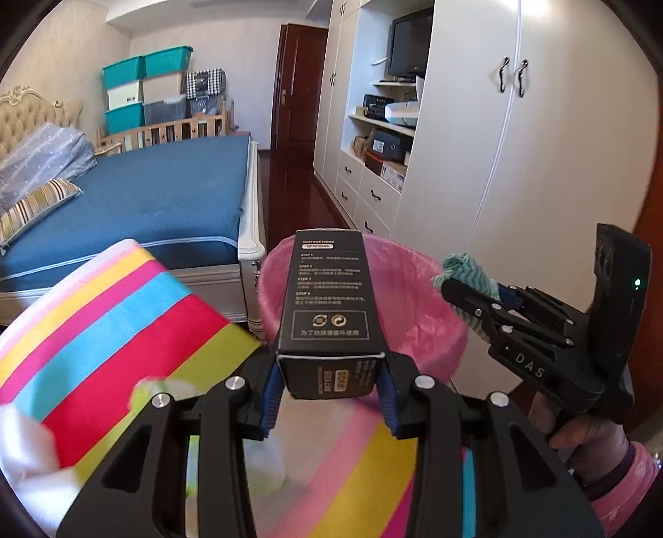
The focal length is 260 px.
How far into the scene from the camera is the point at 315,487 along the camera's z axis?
134mm

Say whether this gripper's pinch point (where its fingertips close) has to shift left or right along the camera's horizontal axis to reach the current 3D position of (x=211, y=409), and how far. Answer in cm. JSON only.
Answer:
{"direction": "left", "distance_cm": 3.5}

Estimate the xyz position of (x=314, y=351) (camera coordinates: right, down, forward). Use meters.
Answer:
(-0.006, 0.027, 0.084)

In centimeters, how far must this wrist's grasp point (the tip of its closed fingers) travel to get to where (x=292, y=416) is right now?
9.8

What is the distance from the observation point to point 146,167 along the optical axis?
1.02m

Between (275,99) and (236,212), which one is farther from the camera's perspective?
(275,99)

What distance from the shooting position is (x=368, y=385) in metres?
0.10

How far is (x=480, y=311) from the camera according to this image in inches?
5.63

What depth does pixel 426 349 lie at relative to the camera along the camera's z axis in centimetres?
22.9

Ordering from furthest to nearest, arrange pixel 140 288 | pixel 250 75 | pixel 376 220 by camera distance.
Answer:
1. pixel 250 75
2. pixel 376 220
3. pixel 140 288

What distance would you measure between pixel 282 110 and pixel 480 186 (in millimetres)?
3302

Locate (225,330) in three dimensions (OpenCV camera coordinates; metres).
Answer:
(-0.104, 0.058, 0.234)

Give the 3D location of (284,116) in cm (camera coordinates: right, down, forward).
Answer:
(-65.8, -220.2, 308.4)

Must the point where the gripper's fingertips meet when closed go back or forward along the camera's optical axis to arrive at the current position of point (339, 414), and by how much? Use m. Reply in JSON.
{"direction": "forward", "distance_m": 0.055}

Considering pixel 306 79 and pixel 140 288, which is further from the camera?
pixel 306 79

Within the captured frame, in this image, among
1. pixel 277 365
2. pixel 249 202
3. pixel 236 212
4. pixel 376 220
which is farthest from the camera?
pixel 376 220

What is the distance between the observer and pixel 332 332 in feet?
0.30

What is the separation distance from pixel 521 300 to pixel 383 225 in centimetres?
121.1

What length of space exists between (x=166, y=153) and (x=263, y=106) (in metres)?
2.46

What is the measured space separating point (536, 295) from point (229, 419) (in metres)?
0.23

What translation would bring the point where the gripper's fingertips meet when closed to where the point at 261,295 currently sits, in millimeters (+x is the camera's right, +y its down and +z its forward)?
(-66, -13, 107)

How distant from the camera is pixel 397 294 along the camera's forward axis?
1.215ft

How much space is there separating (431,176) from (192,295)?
928mm

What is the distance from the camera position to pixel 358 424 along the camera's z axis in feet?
0.59

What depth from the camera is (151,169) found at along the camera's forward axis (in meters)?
1.00

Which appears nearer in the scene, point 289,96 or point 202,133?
point 202,133

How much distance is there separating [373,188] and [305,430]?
4.579 ft
